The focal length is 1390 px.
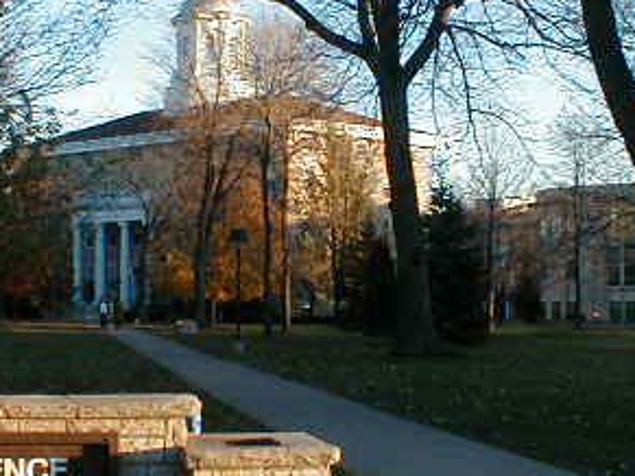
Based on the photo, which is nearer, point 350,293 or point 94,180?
point 94,180

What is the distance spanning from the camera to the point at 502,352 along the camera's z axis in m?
38.1

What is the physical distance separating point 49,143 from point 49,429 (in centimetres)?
2289

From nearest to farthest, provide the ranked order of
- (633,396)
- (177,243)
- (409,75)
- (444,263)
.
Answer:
(633,396)
(409,75)
(444,263)
(177,243)

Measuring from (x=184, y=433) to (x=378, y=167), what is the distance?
2231 inches

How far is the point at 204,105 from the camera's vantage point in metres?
53.1

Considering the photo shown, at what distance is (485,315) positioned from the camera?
138 ft

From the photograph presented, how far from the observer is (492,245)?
2680 inches

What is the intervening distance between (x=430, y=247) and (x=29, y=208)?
1428 cm

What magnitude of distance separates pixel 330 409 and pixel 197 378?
702cm

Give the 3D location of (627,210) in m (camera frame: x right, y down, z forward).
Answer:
(10.83, -0.94, 49.10)

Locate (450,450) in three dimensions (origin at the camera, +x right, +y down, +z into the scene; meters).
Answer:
(1.35, 2.16, 14.09)

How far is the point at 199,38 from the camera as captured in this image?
51.8 meters

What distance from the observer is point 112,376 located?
82.8 ft

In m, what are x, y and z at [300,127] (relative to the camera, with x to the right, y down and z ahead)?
(-0.68, -4.23, 53.74)

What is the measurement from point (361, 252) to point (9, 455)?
48.6 metres

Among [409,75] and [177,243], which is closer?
[409,75]

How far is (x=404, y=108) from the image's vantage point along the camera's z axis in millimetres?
31501

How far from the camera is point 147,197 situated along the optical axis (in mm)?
67941

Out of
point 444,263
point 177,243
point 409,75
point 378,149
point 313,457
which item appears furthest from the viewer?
point 177,243

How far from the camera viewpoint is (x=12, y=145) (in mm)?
26391

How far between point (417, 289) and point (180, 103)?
25.2 m
